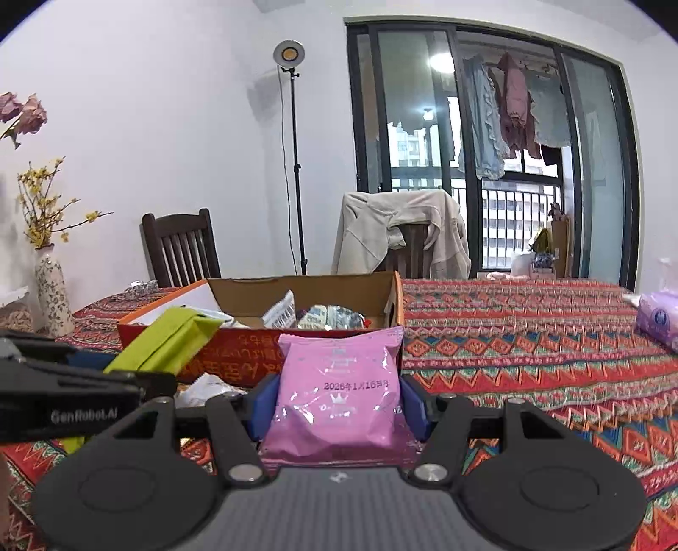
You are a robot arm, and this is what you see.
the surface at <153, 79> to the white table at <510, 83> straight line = No white table in view.
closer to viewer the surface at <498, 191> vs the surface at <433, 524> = The surface at <433, 524>.
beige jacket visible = Yes.
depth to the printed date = 5 inches.
